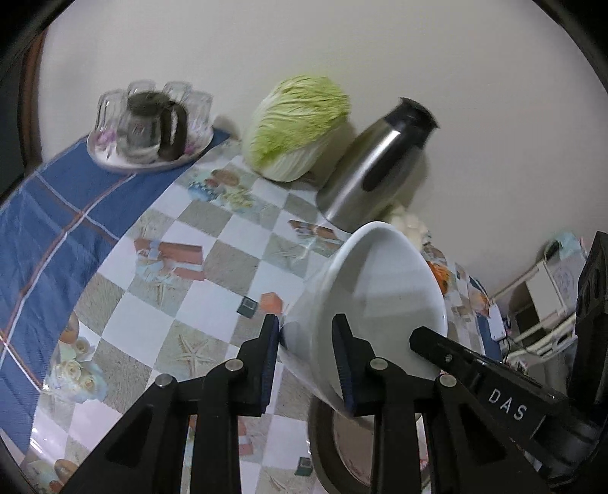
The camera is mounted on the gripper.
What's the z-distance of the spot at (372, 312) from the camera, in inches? 6.0 in
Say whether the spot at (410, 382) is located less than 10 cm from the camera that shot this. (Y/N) Y
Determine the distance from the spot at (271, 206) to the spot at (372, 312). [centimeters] 28.8 cm
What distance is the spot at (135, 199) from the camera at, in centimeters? 26.5 cm
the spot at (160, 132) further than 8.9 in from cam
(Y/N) Y
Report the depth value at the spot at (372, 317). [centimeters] 15.3 cm
